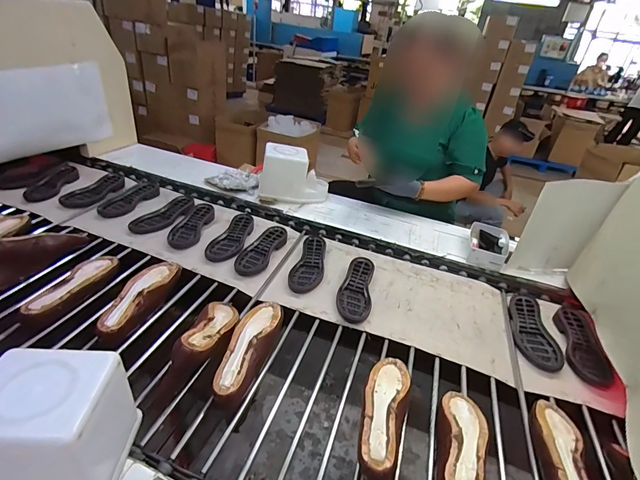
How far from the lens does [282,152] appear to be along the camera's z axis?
127.9 centimetres

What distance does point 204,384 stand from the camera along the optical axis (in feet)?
2.333

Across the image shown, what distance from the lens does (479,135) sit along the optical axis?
1.297 m

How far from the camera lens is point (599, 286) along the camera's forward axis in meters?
0.901

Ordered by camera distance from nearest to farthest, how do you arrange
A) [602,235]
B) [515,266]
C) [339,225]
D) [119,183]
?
[602,235] → [515,266] → [339,225] → [119,183]

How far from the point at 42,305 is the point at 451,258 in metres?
1.080

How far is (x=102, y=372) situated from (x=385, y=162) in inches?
47.69

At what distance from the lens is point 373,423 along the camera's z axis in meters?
0.598

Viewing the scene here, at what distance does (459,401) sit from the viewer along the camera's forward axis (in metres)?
0.676

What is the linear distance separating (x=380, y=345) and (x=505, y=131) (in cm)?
229.9

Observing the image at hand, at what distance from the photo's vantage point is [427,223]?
1291 millimetres

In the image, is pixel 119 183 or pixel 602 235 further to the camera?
pixel 119 183

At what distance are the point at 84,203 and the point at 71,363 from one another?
0.934 meters

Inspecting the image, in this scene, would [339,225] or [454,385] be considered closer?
[454,385]

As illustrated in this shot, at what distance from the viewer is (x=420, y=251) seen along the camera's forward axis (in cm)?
116.1

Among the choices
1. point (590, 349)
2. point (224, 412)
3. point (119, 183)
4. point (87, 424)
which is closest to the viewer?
point (87, 424)

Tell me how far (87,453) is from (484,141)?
4.540 feet

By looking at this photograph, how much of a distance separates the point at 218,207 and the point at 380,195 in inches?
24.43

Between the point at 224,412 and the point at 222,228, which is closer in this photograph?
the point at 224,412

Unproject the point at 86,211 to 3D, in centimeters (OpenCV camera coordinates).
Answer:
(-78.0, -9.6, 119.0)

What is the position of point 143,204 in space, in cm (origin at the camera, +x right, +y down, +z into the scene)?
(-62.2, -12.4, 125.8)

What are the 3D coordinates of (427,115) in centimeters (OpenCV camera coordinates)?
(40.4, -46.8, 134.3)

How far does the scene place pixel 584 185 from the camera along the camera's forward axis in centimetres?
99.5
